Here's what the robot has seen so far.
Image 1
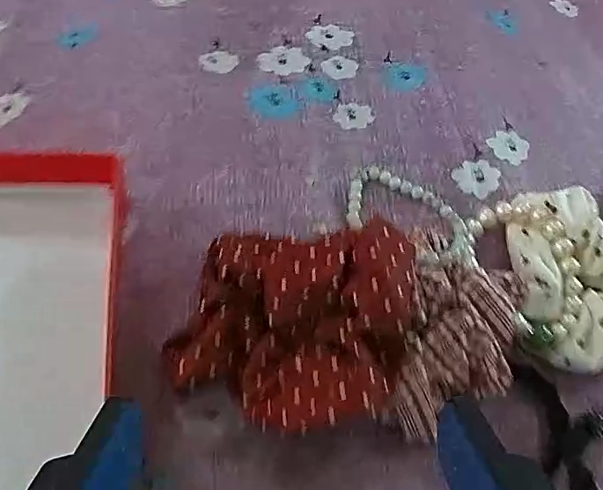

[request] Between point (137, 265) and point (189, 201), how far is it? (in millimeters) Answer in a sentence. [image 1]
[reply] Point (137, 265) lies at a distance from point (189, 201) of about 38 mm.
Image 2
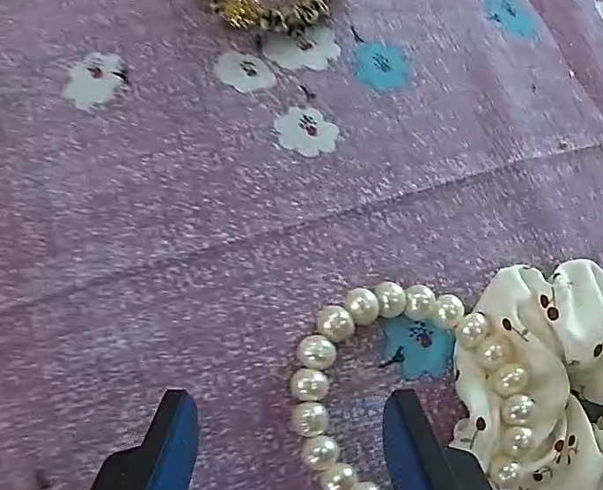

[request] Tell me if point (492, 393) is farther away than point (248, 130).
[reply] No
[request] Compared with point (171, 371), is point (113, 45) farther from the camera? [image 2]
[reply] Yes
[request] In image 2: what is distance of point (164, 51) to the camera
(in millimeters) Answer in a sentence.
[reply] From the lens, point (164, 51) is about 163 mm away.
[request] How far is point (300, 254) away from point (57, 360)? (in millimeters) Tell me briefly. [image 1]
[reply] Straight-line distance, point (300, 254) to point (57, 360): 102 mm.
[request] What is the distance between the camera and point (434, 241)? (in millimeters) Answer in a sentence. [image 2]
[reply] Seen from the camera, point (434, 241) lies at a depth of 165 mm.
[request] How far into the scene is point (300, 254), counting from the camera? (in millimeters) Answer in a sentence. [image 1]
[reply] Point (300, 254) has a depth from the camera of 184 mm.
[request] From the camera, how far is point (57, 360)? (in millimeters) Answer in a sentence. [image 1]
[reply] The distance between the lens and point (57, 360) is 189 mm.
